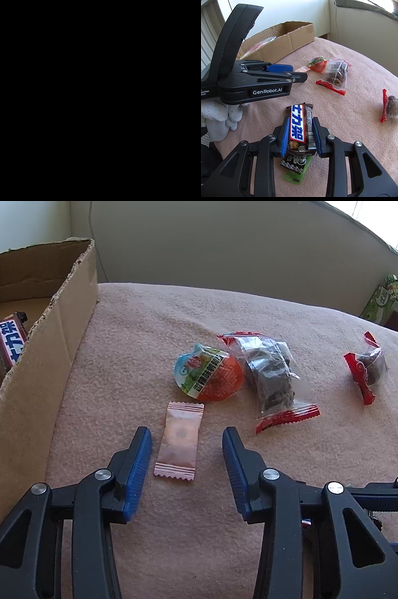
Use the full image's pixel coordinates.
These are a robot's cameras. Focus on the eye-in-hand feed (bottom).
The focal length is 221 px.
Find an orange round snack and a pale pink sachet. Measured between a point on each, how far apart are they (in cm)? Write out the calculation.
Orange round snack: pixel (209, 376), depth ~ 13.8 cm
Pale pink sachet: pixel (180, 441), depth ~ 12.1 cm
Gap in the image plane ~ 4.1 cm
Depth gap = 13.8 - 12.1 = 1.7 cm
Distance = sqrt(gap in the image plane**2 + depth gap**2) = sqrt(4.1**2 + 1.7**2) = 4.4 cm
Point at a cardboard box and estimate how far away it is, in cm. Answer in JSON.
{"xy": [48, 367], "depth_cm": 9.8}
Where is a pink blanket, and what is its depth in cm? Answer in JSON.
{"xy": [156, 339], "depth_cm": 17.3}
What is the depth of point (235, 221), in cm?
49.1
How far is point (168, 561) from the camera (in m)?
0.079
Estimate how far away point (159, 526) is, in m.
0.091
